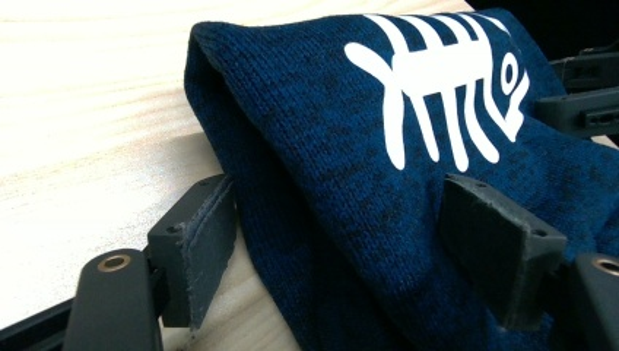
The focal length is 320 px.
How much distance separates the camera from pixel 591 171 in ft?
0.432

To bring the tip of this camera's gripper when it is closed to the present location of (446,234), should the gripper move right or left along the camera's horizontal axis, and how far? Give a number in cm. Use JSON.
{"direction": "right", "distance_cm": 2.8}

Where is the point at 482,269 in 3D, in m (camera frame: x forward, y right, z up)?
(0.075, 0.041, -0.022)

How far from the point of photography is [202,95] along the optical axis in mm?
87

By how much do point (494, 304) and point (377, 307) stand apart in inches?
1.02

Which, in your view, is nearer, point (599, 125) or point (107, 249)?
point (107, 249)

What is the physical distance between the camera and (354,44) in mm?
90

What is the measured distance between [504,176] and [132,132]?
13.2 centimetres

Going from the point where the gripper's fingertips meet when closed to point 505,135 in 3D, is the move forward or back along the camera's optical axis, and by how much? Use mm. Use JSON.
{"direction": "forward", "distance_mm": 24}

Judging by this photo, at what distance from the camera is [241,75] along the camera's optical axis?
0.240ft

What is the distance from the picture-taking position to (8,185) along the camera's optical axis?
8.9 cm

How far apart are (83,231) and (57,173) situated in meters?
0.021

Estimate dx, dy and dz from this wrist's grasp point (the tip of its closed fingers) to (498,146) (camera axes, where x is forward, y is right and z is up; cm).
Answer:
(1.2, 6.6, 1.9)

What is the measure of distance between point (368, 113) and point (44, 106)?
0.348 feet

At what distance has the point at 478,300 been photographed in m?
0.081

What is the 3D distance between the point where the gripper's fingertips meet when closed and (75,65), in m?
0.108

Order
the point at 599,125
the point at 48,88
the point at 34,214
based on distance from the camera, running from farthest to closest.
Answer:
the point at 599,125
the point at 48,88
the point at 34,214

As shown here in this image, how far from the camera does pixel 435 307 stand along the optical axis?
0.071 meters

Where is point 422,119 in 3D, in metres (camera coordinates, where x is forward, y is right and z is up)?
(0.095, 0.034, 0.017)

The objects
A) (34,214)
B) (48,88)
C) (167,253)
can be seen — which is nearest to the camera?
(167,253)

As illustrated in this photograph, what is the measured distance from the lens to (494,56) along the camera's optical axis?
0.459 feet

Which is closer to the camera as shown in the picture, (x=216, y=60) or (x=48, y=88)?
(x=216, y=60)

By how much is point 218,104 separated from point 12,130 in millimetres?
67

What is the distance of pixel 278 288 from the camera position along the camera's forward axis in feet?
0.325

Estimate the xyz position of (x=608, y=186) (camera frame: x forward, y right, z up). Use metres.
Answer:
(0.129, 0.122, -0.004)

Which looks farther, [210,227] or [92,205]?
[92,205]

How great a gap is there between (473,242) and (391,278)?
0.083ft
